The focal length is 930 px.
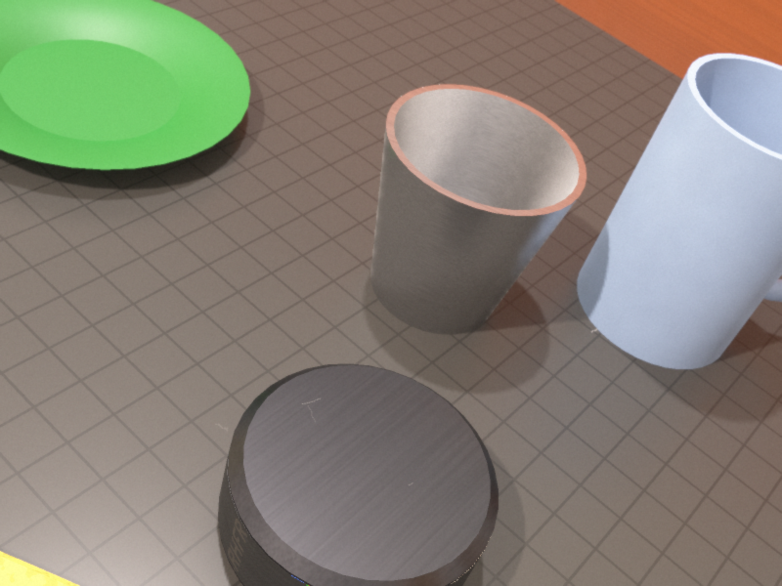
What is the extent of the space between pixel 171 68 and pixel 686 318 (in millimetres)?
268

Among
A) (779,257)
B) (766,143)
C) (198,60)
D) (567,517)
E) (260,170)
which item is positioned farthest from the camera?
(198,60)

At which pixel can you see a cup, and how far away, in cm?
(450, 235), 33.2 cm

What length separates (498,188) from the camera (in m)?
0.391

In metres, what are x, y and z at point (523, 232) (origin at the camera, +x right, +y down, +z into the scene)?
(0.047, -0.021, 0.331)

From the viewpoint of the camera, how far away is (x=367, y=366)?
1.021ft

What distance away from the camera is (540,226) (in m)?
0.332

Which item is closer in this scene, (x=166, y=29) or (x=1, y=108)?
(x=1, y=108)

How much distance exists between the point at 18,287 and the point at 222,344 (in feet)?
0.254

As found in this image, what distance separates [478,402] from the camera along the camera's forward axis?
359 mm

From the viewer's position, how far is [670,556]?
1.085ft

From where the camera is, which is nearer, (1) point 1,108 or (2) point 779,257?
(2) point 779,257

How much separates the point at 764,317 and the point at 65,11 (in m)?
0.368

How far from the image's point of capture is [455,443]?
0.976ft

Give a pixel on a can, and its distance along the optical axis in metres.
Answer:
(355, 483), 0.278 metres

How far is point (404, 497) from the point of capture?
27.9 cm

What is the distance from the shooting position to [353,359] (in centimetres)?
35.9

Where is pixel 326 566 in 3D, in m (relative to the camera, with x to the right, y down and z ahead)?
(-0.018, 0.076, 0.257)

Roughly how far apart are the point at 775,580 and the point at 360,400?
0.166 metres
